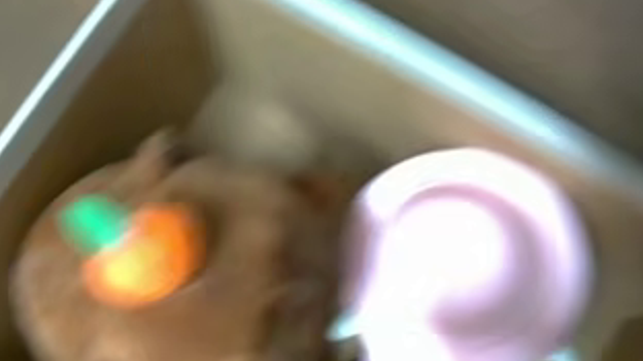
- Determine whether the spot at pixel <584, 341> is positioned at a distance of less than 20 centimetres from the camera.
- No.
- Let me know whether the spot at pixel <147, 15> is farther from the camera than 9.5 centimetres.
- Yes.
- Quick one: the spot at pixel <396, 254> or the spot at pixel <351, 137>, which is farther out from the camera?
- The spot at pixel <351, 137>.
